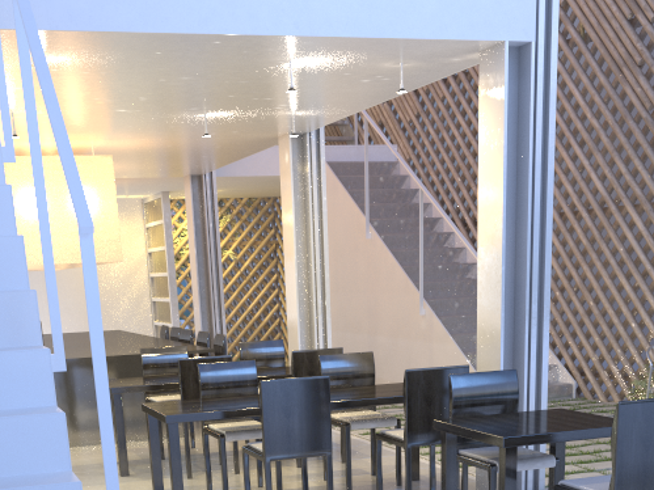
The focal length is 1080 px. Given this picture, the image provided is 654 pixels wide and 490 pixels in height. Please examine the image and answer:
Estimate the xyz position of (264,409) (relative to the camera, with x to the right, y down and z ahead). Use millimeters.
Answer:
(-163, 409, 2864)

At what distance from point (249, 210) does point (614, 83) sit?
3.88 m

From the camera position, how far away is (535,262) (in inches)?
129

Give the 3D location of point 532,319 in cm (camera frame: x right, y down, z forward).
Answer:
(59, 21, 326)

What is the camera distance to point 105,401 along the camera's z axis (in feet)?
4.65

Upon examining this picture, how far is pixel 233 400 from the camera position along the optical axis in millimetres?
3305

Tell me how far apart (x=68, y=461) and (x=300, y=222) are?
11.2ft

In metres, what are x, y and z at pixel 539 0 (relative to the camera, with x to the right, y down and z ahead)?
(0.56, -0.59, 3.28)

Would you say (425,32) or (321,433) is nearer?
(321,433)

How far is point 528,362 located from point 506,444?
3.09 feet

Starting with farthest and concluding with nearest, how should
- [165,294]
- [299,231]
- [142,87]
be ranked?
[165,294] > [299,231] > [142,87]

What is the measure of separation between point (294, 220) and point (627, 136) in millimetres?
1680

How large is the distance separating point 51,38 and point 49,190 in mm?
1964

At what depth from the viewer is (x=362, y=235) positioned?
662cm

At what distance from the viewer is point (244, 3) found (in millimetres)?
3006

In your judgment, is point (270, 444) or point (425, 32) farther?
point (425, 32)

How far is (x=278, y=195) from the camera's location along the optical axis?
8892mm

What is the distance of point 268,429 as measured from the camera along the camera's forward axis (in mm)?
2867

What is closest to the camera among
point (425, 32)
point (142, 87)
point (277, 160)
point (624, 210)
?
point (425, 32)

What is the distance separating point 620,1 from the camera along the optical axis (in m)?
5.56

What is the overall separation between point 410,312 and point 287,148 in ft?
4.81

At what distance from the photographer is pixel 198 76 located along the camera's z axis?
356cm

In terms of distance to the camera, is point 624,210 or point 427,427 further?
point 624,210
